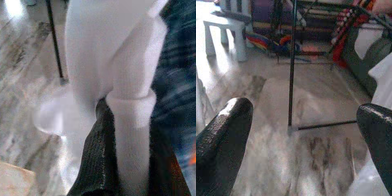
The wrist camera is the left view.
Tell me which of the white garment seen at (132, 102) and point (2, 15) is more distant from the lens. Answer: Point (2, 15), by depth.
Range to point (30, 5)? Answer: About 111.5 cm.
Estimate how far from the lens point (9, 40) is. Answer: Roughly 97.7 cm.
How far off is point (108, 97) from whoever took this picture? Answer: Estimated at 6.2 cm.
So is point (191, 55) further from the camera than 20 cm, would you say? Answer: nope
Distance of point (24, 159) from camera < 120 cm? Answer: yep
